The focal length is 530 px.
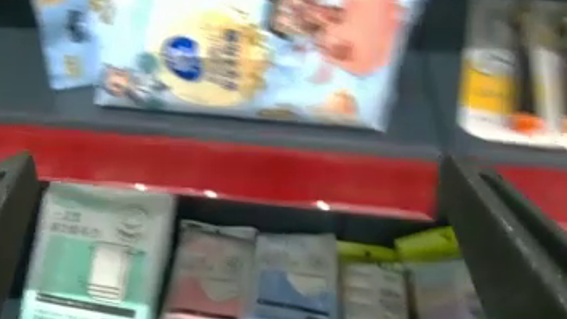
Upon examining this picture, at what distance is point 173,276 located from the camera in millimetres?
699

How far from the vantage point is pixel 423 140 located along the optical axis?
36.6 cm

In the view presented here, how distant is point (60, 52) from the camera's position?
36.0 cm

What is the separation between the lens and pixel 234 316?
2.168 feet

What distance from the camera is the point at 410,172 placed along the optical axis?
14.06 inches

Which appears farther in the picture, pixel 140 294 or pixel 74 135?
pixel 140 294

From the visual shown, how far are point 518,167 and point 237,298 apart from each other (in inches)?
16.53

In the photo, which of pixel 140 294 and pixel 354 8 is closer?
pixel 354 8

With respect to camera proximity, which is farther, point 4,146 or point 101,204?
point 101,204

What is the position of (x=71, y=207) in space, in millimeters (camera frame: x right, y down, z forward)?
(-282, 63, 656)

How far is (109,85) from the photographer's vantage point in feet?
1.14

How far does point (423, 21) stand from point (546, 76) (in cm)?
12.3

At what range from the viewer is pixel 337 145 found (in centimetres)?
35.4

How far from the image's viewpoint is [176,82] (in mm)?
339

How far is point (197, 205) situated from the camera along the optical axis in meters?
0.77

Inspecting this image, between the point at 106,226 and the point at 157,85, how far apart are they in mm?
371

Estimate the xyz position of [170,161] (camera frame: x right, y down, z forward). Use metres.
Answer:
(-0.078, 0.001, 0.350)

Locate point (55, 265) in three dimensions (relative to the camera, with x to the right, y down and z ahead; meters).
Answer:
(-0.299, 0.138, 0.641)

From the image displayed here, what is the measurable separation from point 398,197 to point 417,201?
1.3cm

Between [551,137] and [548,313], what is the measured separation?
31.1 centimetres
